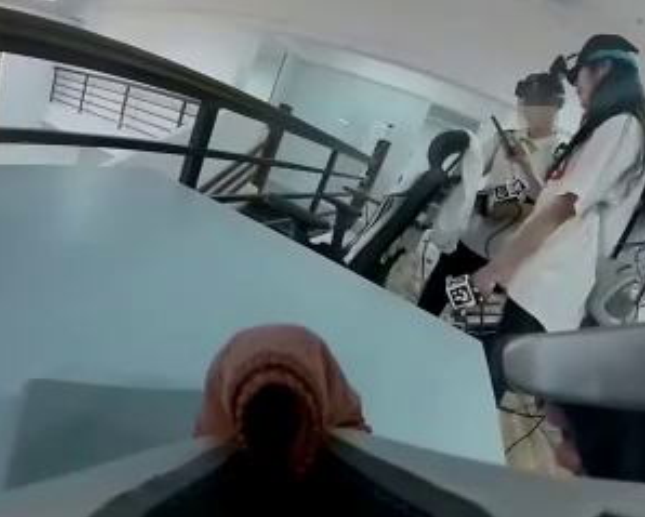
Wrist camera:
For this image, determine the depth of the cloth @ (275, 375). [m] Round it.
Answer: Estimated at 0.09 metres.
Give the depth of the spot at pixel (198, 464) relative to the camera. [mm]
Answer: Its depth is about 69 millimetres.
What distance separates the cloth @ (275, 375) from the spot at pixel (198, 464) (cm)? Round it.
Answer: They're about 3 centimetres apart.
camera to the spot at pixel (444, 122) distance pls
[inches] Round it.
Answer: 204 inches from the camera.
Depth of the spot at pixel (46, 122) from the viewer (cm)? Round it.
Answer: Somewhere near 508 centimetres.
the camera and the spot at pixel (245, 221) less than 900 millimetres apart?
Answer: Yes
